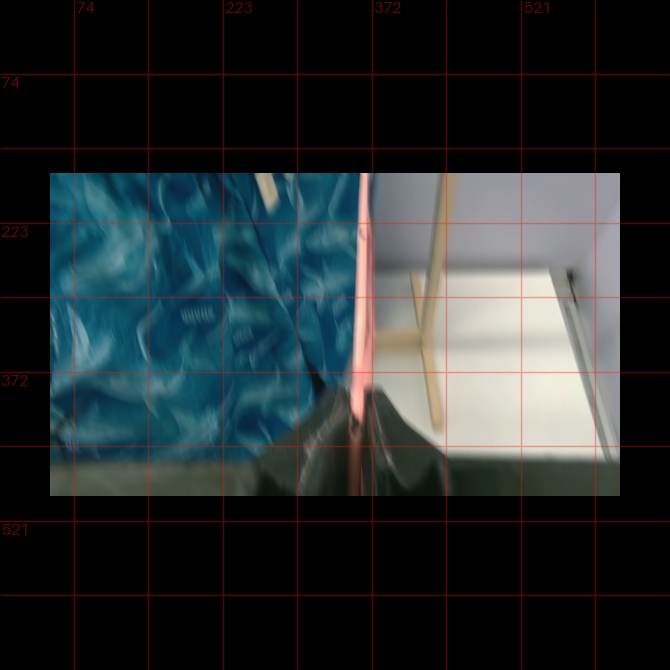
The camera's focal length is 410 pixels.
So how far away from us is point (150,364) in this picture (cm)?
The distance between the lens and point (150,364) is 30.4 cm.

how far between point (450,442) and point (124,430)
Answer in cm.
Measured point to point, point (450,442) and point (124,430) are 39.0 cm apart.

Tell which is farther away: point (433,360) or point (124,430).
Between point (433,360) and point (124,430), the object deeper in the scene is point (433,360).

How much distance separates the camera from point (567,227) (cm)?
The z-distance from the camera to point (567,227) is 60.6 cm.

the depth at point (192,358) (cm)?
The estimated depth of point (192,358) from the camera is 35.5 cm.

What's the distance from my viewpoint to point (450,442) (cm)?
The range from the camera to point (450,442) is 53.6 cm.

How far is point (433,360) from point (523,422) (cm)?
Between point (433,360) and point (523,422), the distance is 15.2 cm.

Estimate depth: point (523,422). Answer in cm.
From the lens, point (523,422) is about 54.0 cm away.

